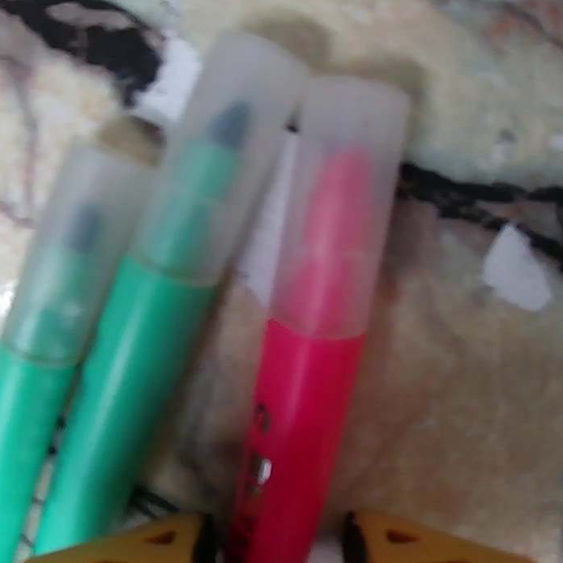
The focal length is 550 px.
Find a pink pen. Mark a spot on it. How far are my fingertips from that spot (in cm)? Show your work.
Where the fingertips would meet: pixel (296, 493), depth: about 9.0 cm
Pink pen: pixel (351, 124), depth: about 8.0 cm
Forward = object depth - fingertip depth = 8.0 - 9.0 = -1.0 cm
Right of the fingertips: about 0.8 cm
Down from the fingertips: about -6.4 cm
Total distance = sqrt(forward^2 + right^2 + down^2) = sqrt((-1.0)^2 + 0.8^2 + (-6.4)^2) = 6.5 cm
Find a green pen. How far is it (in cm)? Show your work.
Pixel: (222, 153)
Edges: (115, 281), (203, 319)
Apparent size = sqrt((203 - 115)^2 + (319 - 281)^2) = 96 px
Physical size: about 1.5 cm
Distance from the camera = focal length * physical size / apparent size = 550 * 1.5 / 96 = 8.6 cm
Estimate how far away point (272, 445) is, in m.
0.076
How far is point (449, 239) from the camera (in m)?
0.085
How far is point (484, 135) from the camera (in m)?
0.083
